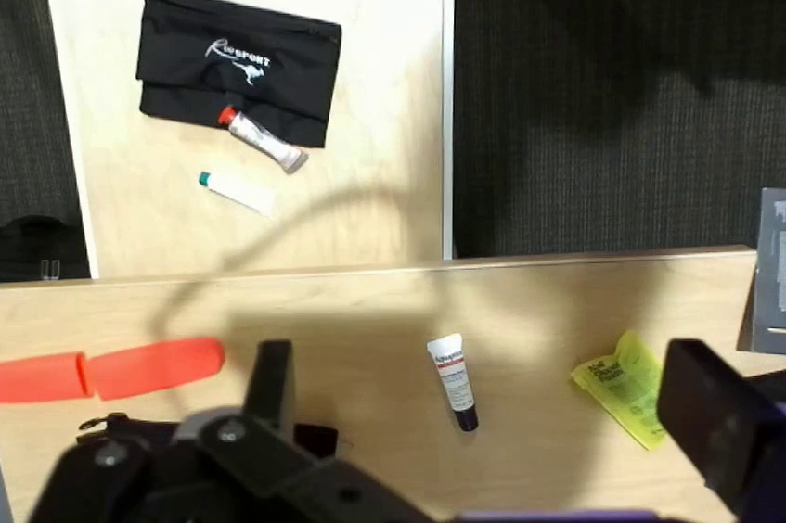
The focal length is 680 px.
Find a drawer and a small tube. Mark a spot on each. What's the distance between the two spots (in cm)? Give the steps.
Drawer: at (396, 75), depth ≈ 58.7 cm
Small tube: at (452, 382), depth ≈ 56.3 cm
Difference across the image ≈ 26.6 cm
Depth difference = 58.7 - 56.3 = 2.4 cm
Distance = √(difference across the image² + depth difference²) = √(26.6² + 2.4²) = 26.7 cm
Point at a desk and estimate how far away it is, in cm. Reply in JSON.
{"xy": [554, 299], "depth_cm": 54.9}
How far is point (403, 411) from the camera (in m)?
0.589
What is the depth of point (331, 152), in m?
0.610
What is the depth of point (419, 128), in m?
0.597
